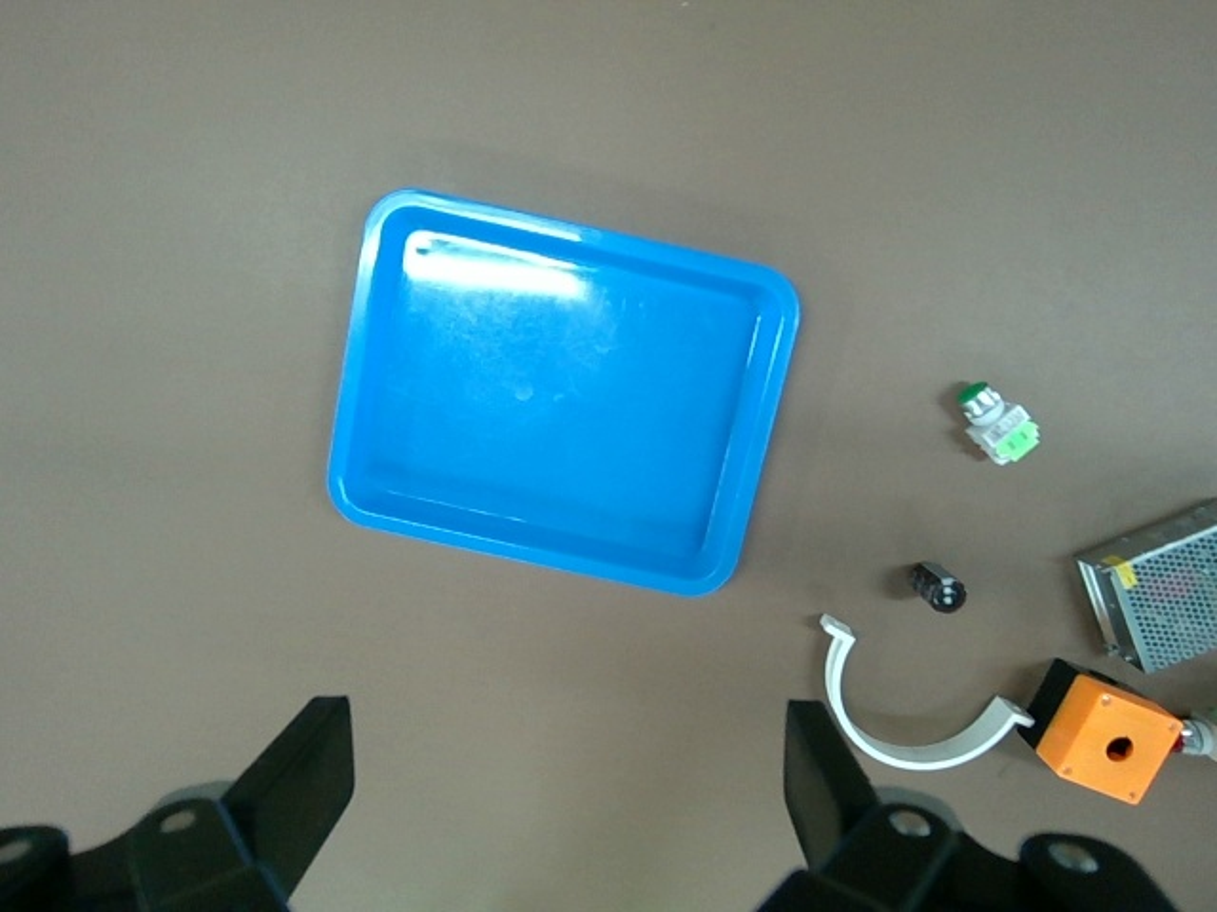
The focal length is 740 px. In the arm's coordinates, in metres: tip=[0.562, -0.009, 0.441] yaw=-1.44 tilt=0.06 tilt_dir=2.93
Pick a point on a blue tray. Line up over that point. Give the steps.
Blue tray: pixel (560, 394)
Where the gripper would land: (612, 464)
Offset right in the image ≈ -0.041 m
Offset up in the image ≈ 0.059 m
Image right, in the arm's axes = (cos(yaw), sin(yaw)) = (cos(-1.44), sin(-1.44)) = (0.130, -0.991)
Image up, in the arm's axes = (-sin(yaw), cos(yaw)) = (0.991, 0.130)
Move = offset right × image right + offset up × image up = -0.041 × (0.130, -0.991) + 0.059 × (0.991, 0.130) = (0.053, 0.048) m
Target = tip + move = (0.562, -0.009) + (0.053, 0.048) = (0.615, 0.039) m
Distance to move = √(0.053² + 0.048²) = 0.072 m
Lined up before the move (within 0.02 m)? 0.072 ≥ 0.02, so no
